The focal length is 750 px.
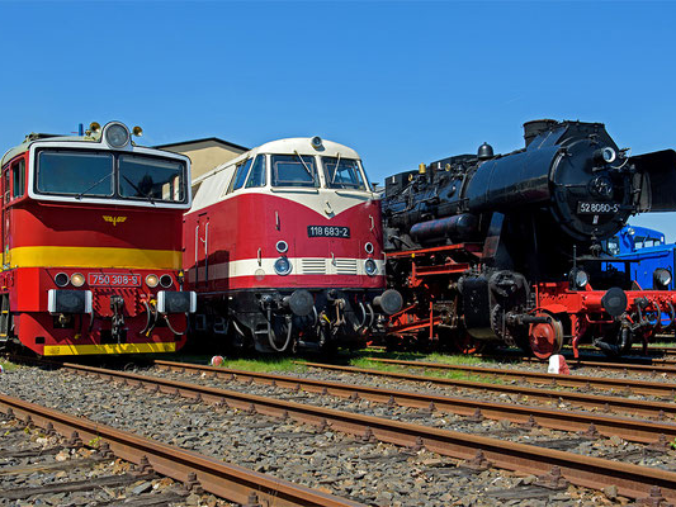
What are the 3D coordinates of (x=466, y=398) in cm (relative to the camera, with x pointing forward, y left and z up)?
(781, -133, -150)

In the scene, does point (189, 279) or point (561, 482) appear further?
point (189, 279)

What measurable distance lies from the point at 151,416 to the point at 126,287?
4.46 meters

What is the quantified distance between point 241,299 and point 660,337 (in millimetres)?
10603

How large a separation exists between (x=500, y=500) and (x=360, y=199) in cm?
805

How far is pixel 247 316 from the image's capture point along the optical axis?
1121cm

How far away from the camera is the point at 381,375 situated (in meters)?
9.95

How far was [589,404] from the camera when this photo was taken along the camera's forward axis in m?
7.37

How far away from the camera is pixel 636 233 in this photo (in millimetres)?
17608

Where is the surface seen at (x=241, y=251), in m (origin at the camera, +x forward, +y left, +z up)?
(11.37, 1.46, 0.03)

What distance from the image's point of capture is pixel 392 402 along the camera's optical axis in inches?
298

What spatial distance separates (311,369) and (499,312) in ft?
10.1

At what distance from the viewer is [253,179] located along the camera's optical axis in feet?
37.9

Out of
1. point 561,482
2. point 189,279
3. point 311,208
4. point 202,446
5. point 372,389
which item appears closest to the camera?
point 561,482

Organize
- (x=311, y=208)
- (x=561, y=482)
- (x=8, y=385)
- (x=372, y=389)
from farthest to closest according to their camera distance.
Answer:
(x=311, y=208) → (x=8, y=385) → (x=372, y=389) → (x=561, y=482)

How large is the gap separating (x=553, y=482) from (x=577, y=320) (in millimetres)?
7262

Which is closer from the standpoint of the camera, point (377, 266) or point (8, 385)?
point (8, 385)

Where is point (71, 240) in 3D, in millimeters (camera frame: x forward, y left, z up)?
(10960, 3878, 194)

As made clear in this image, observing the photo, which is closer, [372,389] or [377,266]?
[372,389]

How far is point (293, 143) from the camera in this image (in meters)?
11.8

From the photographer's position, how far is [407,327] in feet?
46.7

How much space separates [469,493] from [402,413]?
2698 mm

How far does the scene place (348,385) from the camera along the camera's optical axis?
8266 mm
